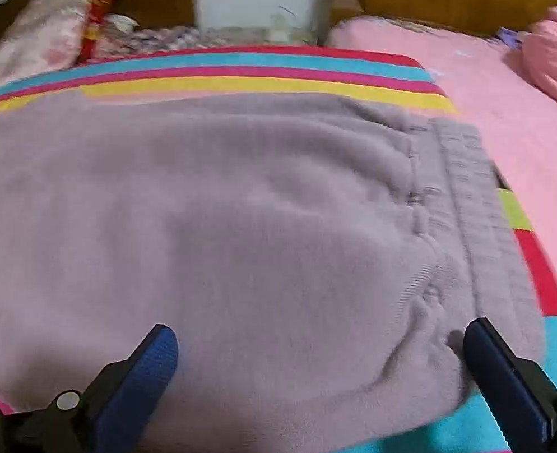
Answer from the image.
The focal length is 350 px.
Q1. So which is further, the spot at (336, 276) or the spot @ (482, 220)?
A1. the spot @ (482, 220)

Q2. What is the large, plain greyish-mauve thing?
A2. It is a piece of soft fabric, apparently a folded garment with stitched seams.

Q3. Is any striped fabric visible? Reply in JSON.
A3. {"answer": true}

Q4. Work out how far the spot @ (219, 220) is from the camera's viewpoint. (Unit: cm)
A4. 15.2 centimetres

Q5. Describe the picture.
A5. A greyish-mauve piece of folded fabric lies on a brightly striped cloth between two dark gripper fingertips, with pink fabric and blurry items behind it.

